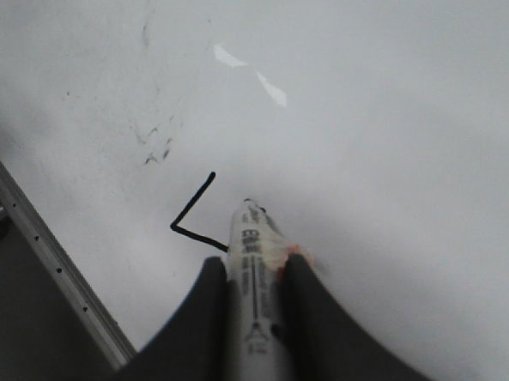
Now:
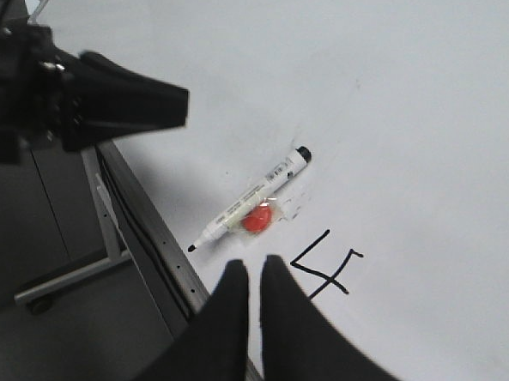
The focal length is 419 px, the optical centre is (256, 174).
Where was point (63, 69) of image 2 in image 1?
moved
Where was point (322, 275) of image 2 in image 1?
[214, 243]
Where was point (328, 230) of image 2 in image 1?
[213, 173]
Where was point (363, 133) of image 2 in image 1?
[243, 1]
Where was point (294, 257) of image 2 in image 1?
[175, 216]
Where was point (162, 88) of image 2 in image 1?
moved
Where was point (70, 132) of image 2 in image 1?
moved
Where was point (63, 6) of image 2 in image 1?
out of view
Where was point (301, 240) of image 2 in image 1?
[180, 191]
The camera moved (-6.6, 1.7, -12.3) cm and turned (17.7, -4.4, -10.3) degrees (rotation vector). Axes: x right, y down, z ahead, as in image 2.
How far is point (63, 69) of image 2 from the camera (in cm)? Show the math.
Match in image 1: it moved, so can't triangulate
Depth by eye ≈ 22.7 cm
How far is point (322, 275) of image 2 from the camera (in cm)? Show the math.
Match in image 1: (214, 243)
Lens distortion: small
Corrected for the turn = (214, 243) rotated by (-17.7, 4.4, 10.3) degrees = (218, 379)
Shift in x = 218 − 322 = -104 px
Pixels from centre = 218 − 256 = -38 px
Depth = (focal length × move right − pixels from centre × move ahead) ÷ shift = (419 × (-6.6) − (-38) × (-12.3)) ÷ (-104) = (-2765.4 − 467.4) ÷ (-104) = -3232.8 ÷ (-104) = 31.1 cm
